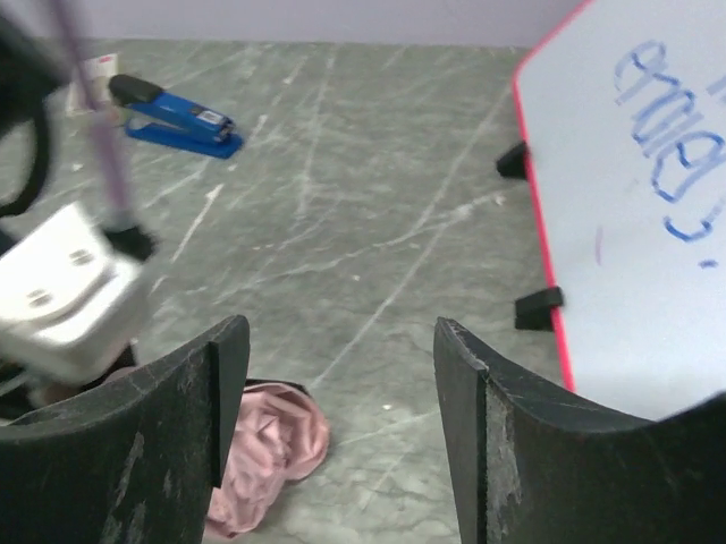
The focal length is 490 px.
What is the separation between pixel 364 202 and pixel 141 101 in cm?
25.9

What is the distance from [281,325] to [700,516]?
0.34 m

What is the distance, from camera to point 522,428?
7.1 cm

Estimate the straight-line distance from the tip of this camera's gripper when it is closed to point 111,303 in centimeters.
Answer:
8.0

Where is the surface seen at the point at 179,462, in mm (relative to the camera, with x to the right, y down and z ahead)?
(-35, 37, 94)

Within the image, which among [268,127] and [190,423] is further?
[268,127]

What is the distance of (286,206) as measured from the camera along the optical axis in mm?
444

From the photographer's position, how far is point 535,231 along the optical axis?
392 millimetres

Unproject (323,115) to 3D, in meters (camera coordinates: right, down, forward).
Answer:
(-0.042, -0.168, 0.526)

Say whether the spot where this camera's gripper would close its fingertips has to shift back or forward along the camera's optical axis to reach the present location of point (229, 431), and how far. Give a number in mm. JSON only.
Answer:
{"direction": "back", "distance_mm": 20}

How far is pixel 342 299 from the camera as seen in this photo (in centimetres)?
37.3

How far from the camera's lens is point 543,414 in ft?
0.24

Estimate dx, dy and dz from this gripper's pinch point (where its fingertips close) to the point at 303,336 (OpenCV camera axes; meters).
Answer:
(-0.036, 0.028, 0.208)

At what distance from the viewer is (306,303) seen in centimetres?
37.5

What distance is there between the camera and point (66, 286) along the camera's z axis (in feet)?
0.53

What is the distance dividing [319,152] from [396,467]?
1.022ft

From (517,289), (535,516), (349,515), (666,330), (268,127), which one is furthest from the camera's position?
(268,127)

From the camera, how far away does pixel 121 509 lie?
2.82 inches

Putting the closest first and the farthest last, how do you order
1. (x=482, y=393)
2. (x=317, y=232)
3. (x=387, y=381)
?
1. (x=482, y=393)
2. (x=387, y=381)
3. (x=317, y=232)

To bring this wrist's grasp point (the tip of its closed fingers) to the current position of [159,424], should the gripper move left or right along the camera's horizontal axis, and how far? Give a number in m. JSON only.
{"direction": "left", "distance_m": 0.029}

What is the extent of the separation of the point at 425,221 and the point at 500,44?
29.1cm

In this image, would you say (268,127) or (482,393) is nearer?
(482,393)

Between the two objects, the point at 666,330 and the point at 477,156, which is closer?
the point at 666,330

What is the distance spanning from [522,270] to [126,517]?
1.107ft

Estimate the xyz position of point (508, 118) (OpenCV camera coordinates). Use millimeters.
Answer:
(143, -151, 484)

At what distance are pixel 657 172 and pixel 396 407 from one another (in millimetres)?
214

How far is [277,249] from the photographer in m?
0.41
